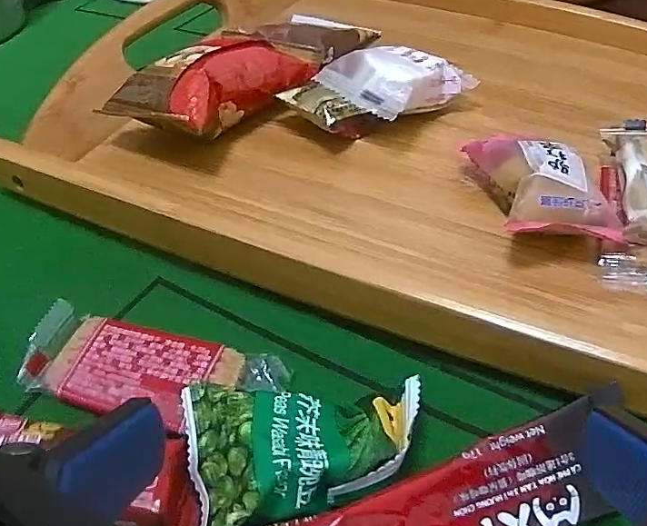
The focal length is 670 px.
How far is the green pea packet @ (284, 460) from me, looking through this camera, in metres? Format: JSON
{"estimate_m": 0.165}

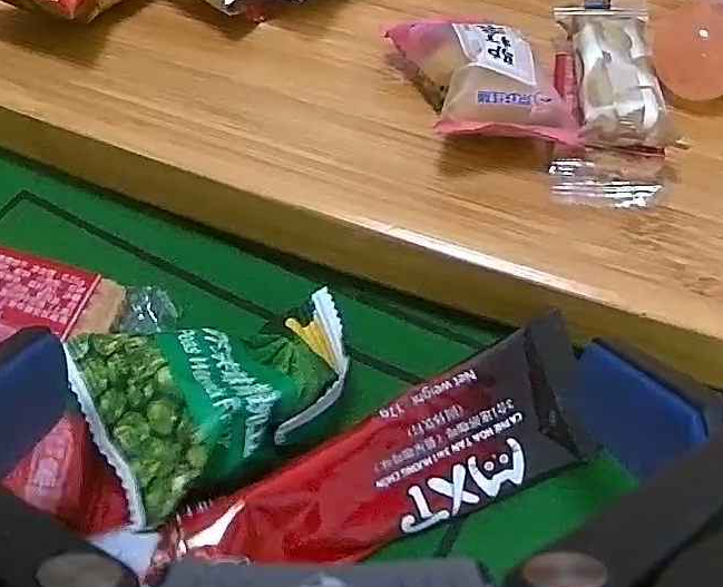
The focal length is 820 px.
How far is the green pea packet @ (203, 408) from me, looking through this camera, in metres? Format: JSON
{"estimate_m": 0.170}

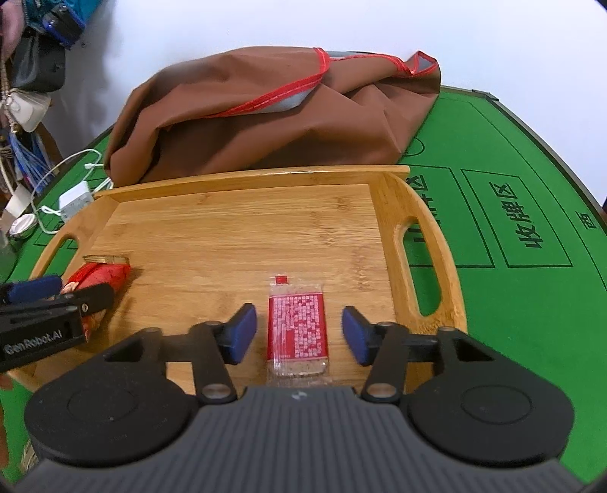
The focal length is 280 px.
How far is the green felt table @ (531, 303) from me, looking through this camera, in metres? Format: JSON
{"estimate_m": 0.172}

